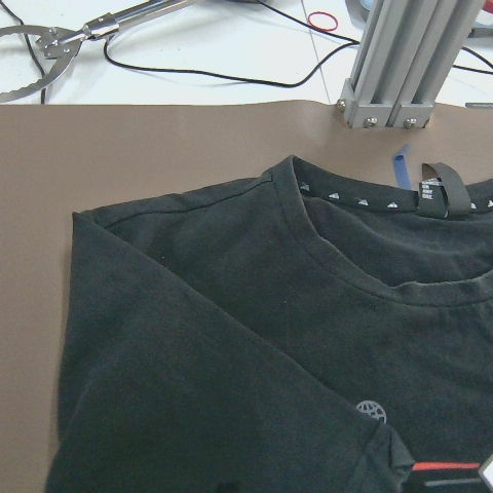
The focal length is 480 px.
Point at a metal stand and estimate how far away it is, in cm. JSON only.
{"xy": [414, 38], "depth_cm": 30.6}
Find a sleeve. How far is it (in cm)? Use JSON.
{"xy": [179, 401], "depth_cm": 24.0}
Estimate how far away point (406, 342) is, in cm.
28.0
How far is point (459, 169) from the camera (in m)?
0.368
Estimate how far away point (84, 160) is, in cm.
32.3
